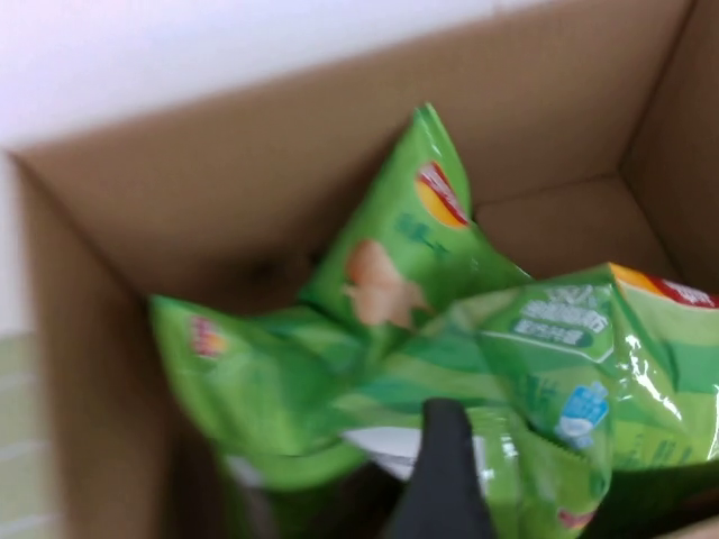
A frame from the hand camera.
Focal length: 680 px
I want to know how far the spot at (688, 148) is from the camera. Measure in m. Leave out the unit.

0.338

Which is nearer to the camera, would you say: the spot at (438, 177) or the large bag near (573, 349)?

large bag near (573, 349)

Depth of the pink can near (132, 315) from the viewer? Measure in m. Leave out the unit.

not in the image

